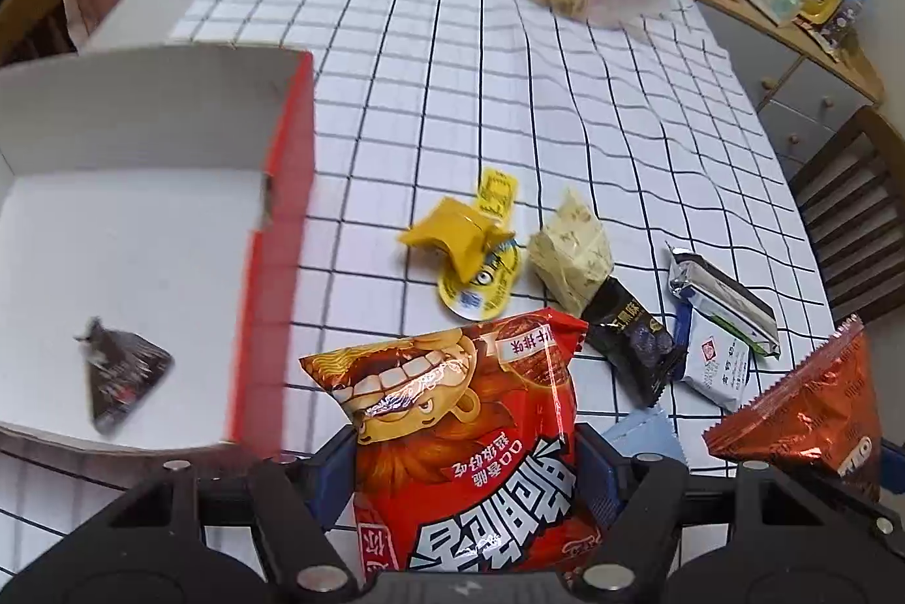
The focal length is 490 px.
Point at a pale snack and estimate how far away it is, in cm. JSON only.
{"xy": [571, 258], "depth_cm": 28.8}
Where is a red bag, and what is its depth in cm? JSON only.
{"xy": [462, 417], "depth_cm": 13.5}
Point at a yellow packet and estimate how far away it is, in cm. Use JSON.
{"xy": [480, 299], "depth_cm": 30.2}
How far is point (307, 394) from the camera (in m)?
0.264
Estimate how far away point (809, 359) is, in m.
0.148
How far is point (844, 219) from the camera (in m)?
0.854
